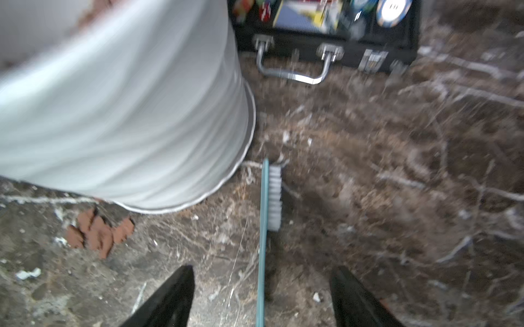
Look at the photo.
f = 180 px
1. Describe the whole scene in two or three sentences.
A toothbrush with white bristles and a blue-green handle lies on a dark brown marbled surface with pale veins. A large white rounded container stands at the upper left with some reddish-brown pieces near its base, and a black case with a metal handle holds assorted small items at the top. Two dark gripper fingertips show at the bottom edge.
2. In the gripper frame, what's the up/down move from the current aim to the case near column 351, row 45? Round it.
11 cm up
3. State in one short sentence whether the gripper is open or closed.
The gripper is open.
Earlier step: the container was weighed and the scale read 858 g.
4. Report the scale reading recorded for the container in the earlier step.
858 g
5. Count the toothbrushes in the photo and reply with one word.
One
